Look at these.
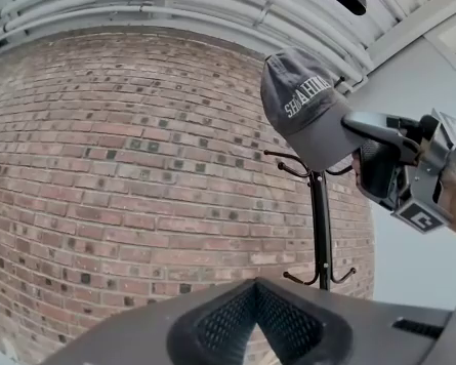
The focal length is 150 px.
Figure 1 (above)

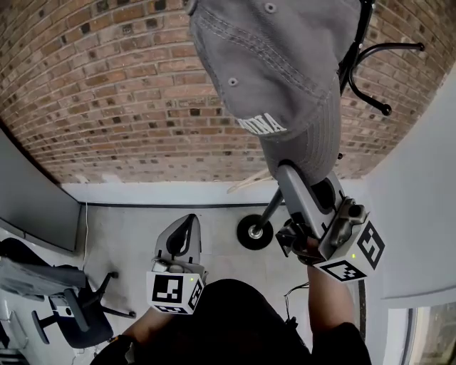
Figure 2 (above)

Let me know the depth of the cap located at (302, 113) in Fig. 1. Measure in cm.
20.3
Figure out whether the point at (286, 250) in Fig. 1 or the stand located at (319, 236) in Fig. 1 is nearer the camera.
stand located at (319, 236) in Fig. 1
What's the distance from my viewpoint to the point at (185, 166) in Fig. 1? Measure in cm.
65.4
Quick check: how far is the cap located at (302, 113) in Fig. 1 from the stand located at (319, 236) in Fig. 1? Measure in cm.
35.1
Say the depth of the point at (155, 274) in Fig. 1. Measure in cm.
49.7
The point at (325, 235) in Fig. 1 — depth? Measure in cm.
37.0
